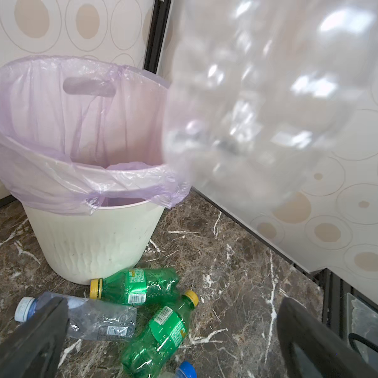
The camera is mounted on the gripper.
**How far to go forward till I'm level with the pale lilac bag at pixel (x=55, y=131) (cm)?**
About 32.9 centimeters along the axis.

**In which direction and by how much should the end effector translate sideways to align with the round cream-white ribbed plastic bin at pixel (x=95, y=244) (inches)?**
Just about 4.2 inches to the left.

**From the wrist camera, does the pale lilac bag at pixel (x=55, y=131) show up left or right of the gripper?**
I'd say left.

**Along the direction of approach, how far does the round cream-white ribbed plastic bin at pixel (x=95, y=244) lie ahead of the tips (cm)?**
I'd say 17.4 centimeters.

